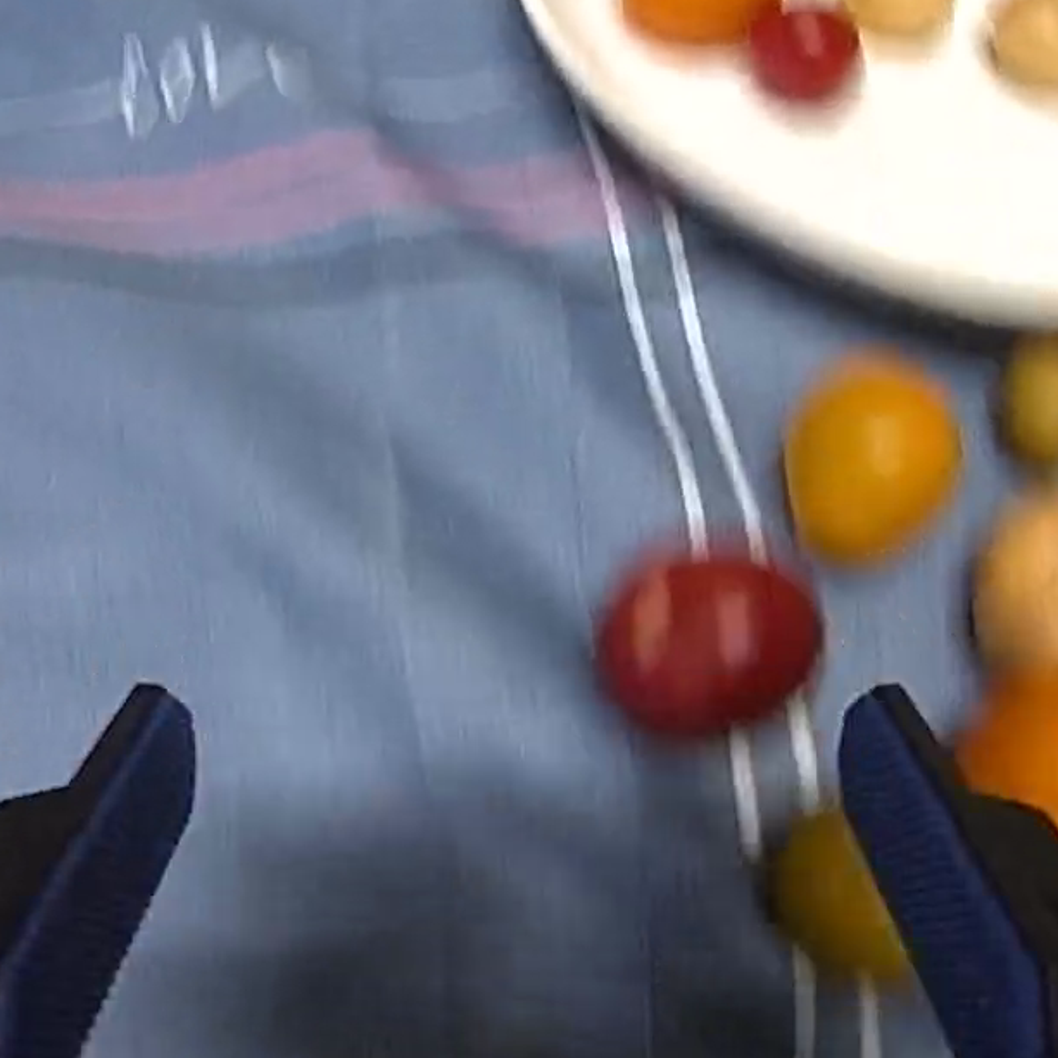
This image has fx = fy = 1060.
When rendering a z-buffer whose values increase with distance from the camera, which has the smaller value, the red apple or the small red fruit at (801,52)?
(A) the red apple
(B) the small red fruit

A

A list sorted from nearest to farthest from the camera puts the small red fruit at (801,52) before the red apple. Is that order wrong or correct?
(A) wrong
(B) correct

A

